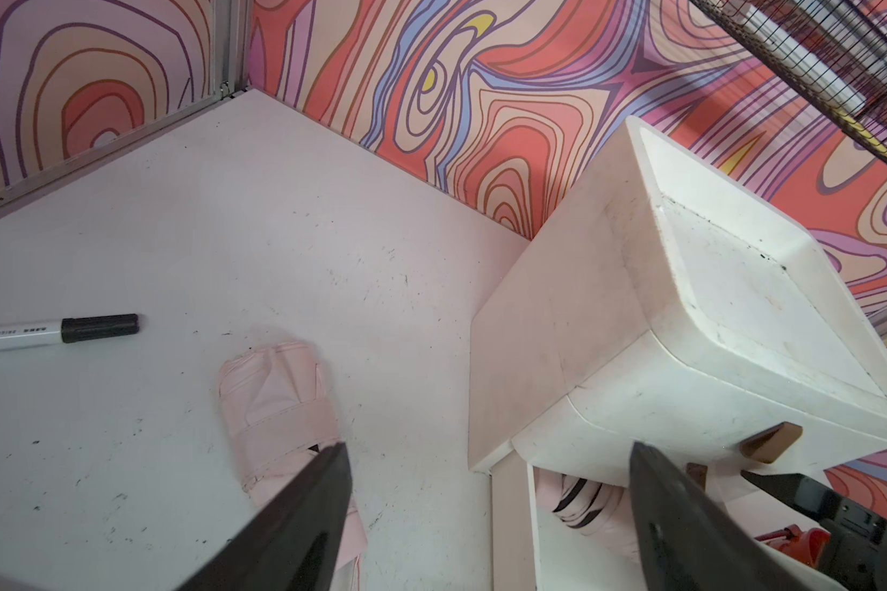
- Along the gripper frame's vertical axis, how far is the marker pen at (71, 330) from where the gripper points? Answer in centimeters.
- down by 6.4 centimeters
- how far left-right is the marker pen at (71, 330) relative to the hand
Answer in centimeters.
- left by 28.9 centimeters
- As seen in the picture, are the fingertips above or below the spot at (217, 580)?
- above
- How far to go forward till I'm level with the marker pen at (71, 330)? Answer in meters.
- approx. 0.141 meters
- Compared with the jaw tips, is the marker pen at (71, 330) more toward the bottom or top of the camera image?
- top
